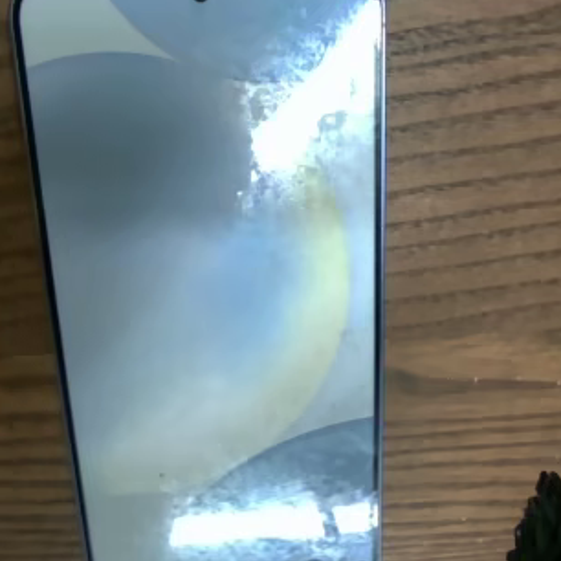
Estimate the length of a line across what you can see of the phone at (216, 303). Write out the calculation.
Real size ≈ 7.4 cm
Endpoints: (52, 303), (380, 303)
Size in the image = 380 − 52 = 328 px
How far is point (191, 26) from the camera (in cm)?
11.9
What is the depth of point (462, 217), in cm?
14.4
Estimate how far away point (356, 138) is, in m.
0.13
